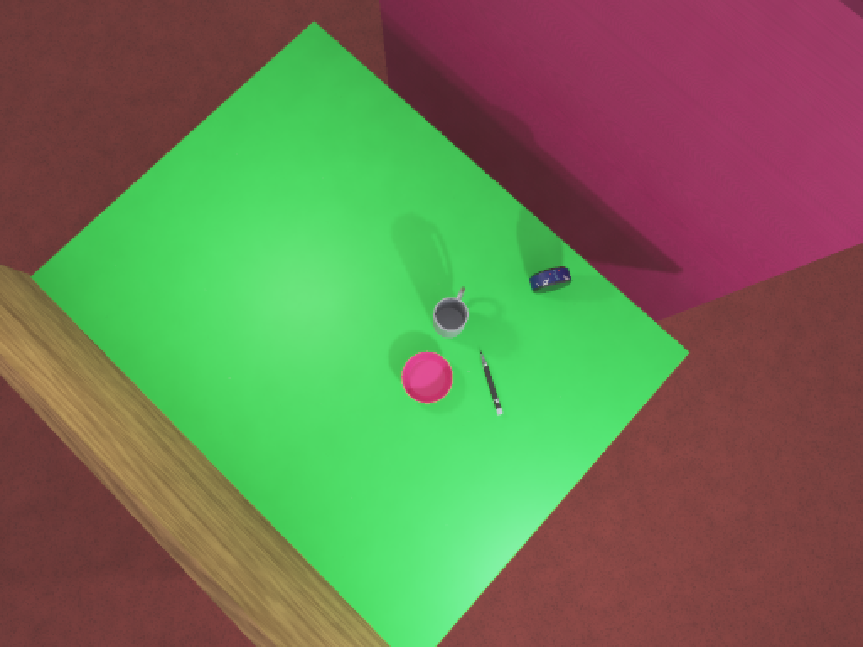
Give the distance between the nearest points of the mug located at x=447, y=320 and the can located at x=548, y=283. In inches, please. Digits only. 5.5
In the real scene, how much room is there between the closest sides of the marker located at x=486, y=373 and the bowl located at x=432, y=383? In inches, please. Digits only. 2.7
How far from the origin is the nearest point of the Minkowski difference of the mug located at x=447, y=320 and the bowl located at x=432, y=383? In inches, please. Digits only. 1.6
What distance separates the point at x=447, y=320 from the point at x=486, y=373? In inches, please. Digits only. 5.5
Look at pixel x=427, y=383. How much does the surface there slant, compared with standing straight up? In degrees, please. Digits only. 90
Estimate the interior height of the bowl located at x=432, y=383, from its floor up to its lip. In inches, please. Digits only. 1.0
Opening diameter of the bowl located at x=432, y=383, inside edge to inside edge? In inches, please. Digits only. 4.1
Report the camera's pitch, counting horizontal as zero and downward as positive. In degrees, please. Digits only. 81
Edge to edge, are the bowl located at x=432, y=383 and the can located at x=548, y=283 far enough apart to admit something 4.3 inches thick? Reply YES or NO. YES
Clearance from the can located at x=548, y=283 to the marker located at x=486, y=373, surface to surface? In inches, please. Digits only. 6.5
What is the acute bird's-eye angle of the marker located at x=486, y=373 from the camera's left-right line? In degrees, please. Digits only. 74
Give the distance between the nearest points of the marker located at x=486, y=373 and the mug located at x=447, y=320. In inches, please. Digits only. 2.3
